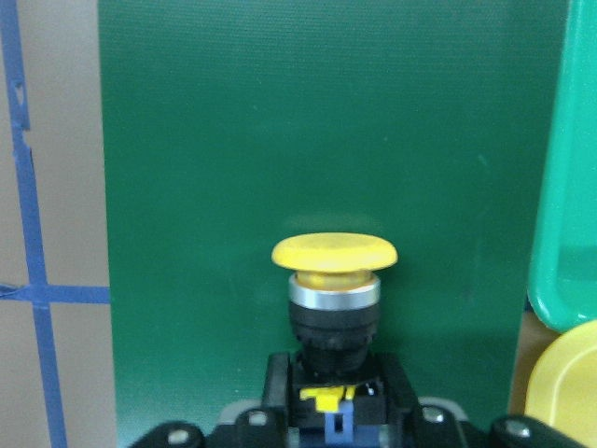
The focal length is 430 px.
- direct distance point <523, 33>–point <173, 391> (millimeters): 174
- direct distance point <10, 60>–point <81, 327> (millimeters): 145
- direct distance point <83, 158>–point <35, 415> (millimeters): 158
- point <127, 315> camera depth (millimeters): 160
